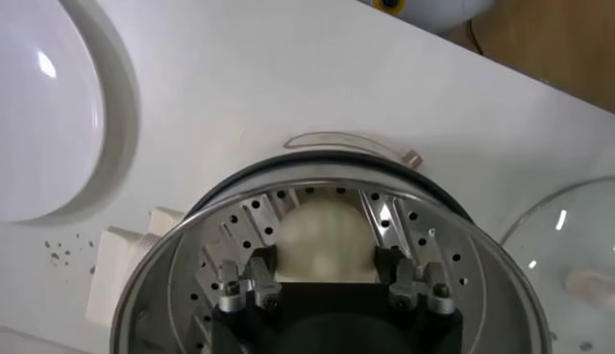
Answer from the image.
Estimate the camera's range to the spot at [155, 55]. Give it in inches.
Close to 14.3 inches.
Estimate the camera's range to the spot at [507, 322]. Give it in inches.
Close to 9.7 inches.
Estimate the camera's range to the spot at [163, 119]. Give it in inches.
Close to 15.2 inches.
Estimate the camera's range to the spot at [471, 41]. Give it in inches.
Close to 39.3 inches.
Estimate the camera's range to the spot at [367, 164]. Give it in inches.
Close to 7.7 inches.
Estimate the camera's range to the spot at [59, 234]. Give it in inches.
Close to 17.3 inches.
